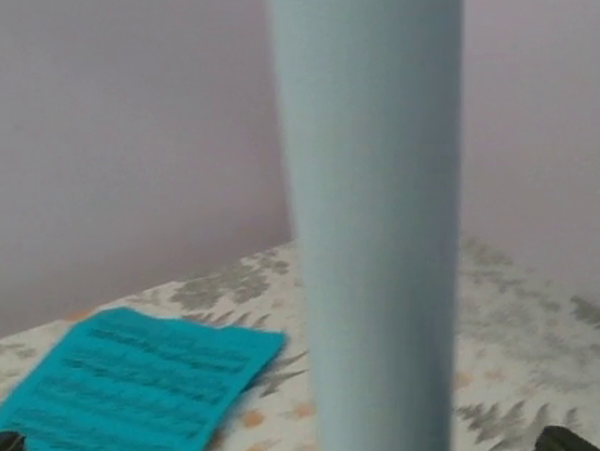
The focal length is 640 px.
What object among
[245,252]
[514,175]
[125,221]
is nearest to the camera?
[514,175]

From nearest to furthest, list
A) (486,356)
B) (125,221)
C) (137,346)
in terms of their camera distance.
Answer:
(486,356), (137,346), (125,221)

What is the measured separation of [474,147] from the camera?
2.271 feet

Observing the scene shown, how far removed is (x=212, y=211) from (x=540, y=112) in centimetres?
38.0

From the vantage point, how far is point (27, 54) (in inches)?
23.93

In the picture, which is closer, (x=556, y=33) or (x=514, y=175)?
(x=556, y=33)

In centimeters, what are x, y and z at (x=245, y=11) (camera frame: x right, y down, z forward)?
(-6.1, -23.3, 70.0)

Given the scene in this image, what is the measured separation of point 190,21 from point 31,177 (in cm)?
23.3

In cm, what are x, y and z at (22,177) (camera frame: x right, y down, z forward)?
(-28.7, -5.0, 64.7)

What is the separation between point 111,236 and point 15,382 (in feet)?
0.662

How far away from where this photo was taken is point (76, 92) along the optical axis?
2.109 ft

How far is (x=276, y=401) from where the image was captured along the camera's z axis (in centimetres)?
52.3

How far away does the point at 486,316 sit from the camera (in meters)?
0.603

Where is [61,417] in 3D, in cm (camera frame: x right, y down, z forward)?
(-20.1, 16.2, 52.1)

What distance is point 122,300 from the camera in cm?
68.1

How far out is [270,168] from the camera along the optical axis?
78.7 centimetres

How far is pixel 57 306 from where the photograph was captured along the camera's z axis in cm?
71.4

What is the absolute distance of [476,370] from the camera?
537 millimetres

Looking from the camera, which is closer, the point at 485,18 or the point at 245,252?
the point at 485,18

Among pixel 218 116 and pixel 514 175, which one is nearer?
pixel 514 175

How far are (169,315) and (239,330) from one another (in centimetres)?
8.7

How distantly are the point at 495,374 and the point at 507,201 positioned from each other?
212 mm

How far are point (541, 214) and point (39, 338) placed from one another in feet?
1.690
